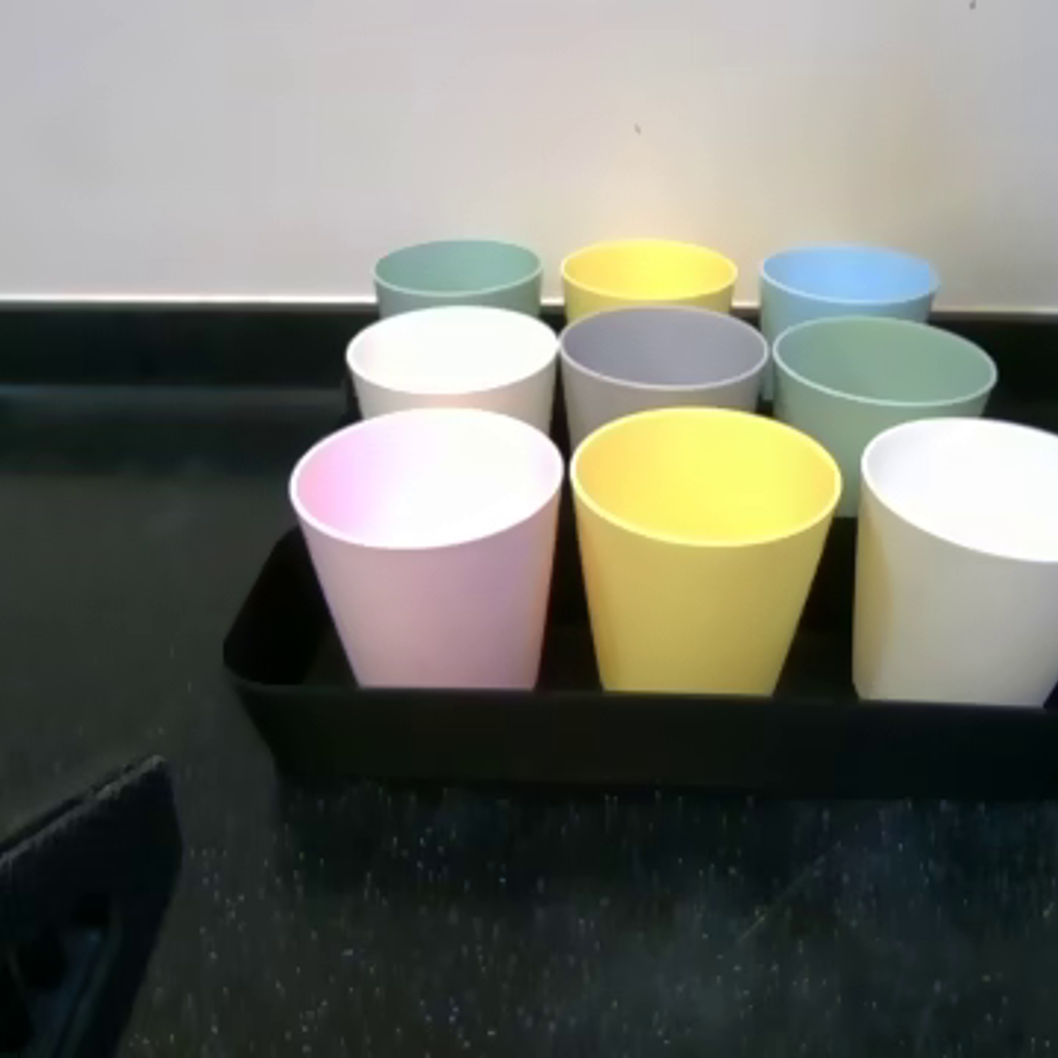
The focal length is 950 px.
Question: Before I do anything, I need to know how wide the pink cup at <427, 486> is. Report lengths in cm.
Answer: 6.6

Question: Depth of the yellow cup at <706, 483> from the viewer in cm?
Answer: 31.8

